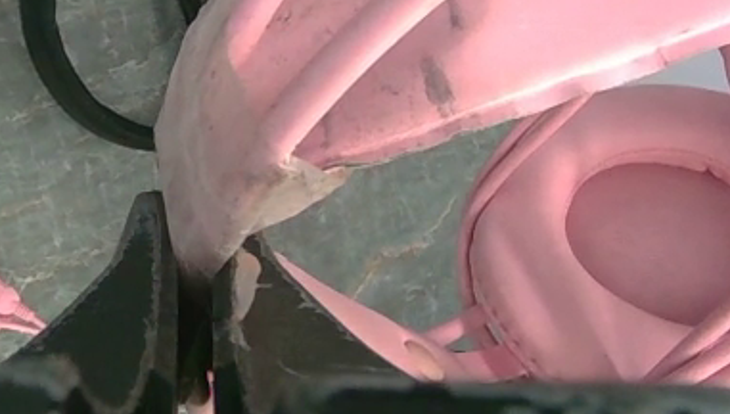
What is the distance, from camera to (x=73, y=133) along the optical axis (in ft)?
1.476

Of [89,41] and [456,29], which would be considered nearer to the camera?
[456,29]

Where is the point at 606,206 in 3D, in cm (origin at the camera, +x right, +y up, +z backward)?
(6.2, 0.1, -23.6)

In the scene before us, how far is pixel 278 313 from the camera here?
93mm

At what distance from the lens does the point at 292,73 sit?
103 mm

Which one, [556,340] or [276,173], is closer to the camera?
[276,173]

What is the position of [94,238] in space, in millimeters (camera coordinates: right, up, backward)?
(-155, -19, -461)

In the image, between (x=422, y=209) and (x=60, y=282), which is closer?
(x=60, y=282)

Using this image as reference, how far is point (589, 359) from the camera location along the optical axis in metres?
0.221

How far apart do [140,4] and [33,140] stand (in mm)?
112

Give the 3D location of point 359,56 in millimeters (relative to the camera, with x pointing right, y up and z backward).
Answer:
(-1, 18, -96)

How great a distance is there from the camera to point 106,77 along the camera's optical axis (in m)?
0.465

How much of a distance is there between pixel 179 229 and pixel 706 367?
0.474ft

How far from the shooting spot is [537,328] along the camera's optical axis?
226 millimetres

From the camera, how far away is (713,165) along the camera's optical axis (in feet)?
0.763

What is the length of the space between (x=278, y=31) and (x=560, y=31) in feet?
0.119

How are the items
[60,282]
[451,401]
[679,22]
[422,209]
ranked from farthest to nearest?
[422,209]
[60,282]
[679,22]
[451,401]

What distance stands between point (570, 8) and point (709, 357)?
0.128 metres

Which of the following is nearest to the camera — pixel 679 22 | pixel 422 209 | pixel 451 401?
pixel 451 401

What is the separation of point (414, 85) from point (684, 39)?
0.035m

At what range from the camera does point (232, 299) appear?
0.096 m

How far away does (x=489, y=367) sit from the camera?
0.232 m

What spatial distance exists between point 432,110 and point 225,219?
0.030 meters
